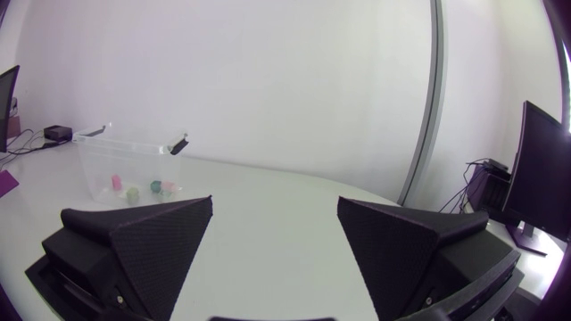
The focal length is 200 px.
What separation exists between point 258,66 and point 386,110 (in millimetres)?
566

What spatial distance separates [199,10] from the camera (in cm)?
63.1

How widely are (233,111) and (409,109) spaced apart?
0.780m

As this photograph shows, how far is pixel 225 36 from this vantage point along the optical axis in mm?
673

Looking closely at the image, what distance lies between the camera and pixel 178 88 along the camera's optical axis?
0.720 meters

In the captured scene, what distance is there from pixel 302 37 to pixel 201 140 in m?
0.571

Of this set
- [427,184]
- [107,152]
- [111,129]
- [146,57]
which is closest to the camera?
[107,152]

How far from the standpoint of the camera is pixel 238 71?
2.349 feet

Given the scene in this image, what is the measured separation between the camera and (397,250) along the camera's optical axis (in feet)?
0.173

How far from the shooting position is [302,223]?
0.480 meters

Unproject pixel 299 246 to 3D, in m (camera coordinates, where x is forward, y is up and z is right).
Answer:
(0.395, -0.204, 0.046)

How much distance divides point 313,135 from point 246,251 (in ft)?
1.789

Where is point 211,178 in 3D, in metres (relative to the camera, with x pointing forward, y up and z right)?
(0.638, -0.094, -0.215)

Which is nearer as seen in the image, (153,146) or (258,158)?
(153,146)

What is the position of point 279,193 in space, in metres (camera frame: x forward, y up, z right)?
(0.617, -0.135, 0.007)

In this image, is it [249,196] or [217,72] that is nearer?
[249,196]

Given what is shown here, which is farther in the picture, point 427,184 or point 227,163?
point 427,184

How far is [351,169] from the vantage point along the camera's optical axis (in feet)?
2.773

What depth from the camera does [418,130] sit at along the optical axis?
80.8 cm

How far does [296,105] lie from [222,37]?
0.395m

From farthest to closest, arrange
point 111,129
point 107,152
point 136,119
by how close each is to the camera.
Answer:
point 136,119 → point 111,129 → point 107,152

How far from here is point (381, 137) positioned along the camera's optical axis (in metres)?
0.811

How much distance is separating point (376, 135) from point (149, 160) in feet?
2.725
